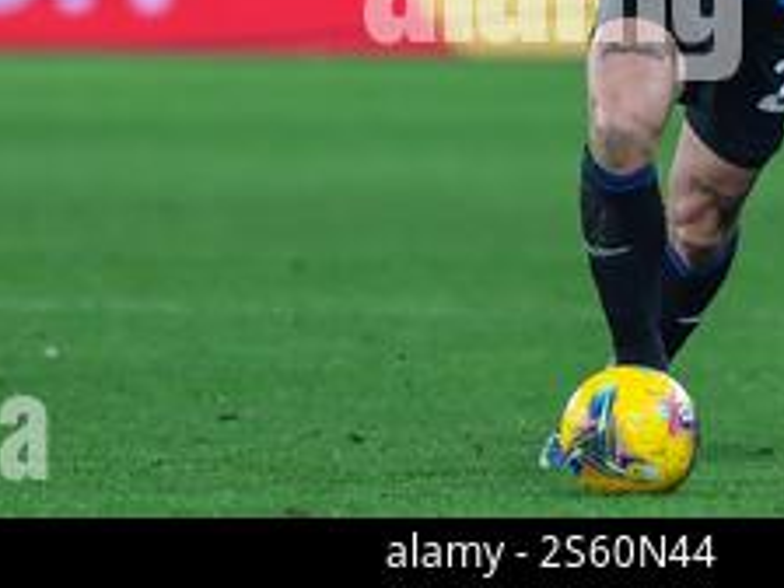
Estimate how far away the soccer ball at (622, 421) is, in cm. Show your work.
Edges: (548, 440), (699, 440)
Actual size ≈ 29.0 cm
Size in pixels = 699 - 548 = 151 px
Focal length ≈ 4160 px
Distance from the camera = focal length · actual size / size in pixels = 4160 · 29.0 / 151 = 798.9 cm
